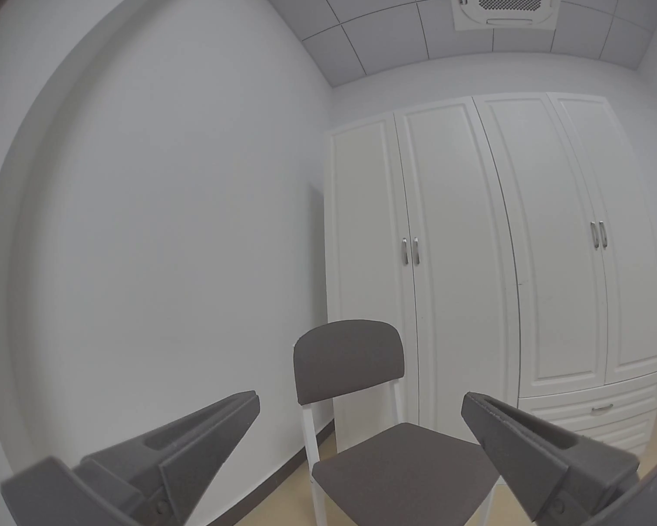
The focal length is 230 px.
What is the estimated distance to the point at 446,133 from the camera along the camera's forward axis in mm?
860

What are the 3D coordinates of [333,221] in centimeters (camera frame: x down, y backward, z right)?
(-19.8, -106.7, 2.1)

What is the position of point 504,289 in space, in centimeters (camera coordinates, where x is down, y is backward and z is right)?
(8.7, -67.2, 64.3)

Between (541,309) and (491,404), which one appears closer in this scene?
(491,404)

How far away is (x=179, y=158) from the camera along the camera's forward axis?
692 mm

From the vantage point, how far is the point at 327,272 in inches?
40.30

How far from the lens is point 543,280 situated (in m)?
0.601

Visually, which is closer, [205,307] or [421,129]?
[205,307]

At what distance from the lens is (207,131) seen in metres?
0.799

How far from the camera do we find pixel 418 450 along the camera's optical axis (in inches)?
17.56

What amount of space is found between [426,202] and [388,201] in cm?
16.5

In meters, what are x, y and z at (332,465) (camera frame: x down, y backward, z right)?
(0.507, -0.436, -0.006)

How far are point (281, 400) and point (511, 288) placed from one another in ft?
3.596

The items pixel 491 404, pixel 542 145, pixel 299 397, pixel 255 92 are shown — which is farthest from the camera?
pixel 255 92

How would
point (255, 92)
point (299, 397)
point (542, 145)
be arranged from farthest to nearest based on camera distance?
point (255, 92) > point (542, 145) > point (299, 397)

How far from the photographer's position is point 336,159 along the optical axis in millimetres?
1115

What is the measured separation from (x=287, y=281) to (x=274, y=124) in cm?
88.6

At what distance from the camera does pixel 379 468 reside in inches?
15.72

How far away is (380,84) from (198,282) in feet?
7.135

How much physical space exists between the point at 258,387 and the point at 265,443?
0.873 feet

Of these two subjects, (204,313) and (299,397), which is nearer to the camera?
(299,397)

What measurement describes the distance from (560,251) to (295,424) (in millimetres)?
1421

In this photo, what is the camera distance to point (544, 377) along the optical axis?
0.532m
